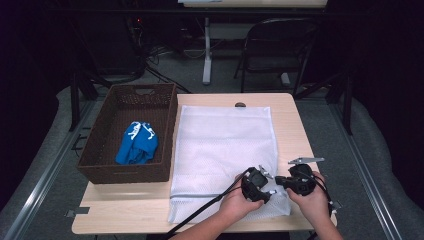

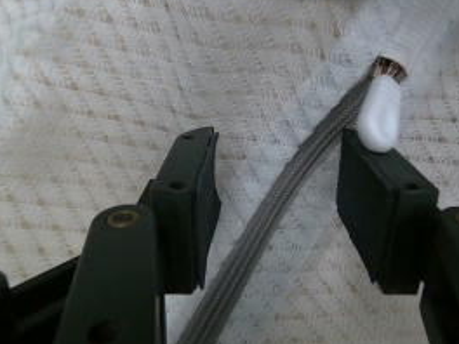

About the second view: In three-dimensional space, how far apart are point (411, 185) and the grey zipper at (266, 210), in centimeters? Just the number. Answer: 5
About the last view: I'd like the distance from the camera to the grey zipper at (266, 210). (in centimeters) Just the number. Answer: 11
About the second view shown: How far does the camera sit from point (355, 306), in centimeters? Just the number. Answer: 11
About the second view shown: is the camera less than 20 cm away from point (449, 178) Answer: Yes
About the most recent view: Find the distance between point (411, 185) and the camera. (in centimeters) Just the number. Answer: 7
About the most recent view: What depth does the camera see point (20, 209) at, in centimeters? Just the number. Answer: 11
